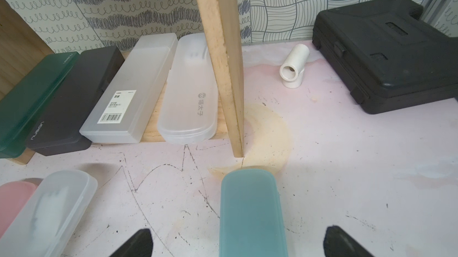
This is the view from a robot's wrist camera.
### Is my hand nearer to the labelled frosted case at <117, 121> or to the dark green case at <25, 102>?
labelled frosted case

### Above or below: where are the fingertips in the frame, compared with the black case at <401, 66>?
below

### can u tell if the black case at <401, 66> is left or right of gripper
right

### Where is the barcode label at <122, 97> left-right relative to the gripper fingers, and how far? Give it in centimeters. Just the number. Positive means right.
-16.0

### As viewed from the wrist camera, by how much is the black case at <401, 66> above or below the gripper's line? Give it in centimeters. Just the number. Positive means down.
-4.8

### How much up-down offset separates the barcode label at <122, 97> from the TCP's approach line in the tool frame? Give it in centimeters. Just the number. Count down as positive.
-1.4

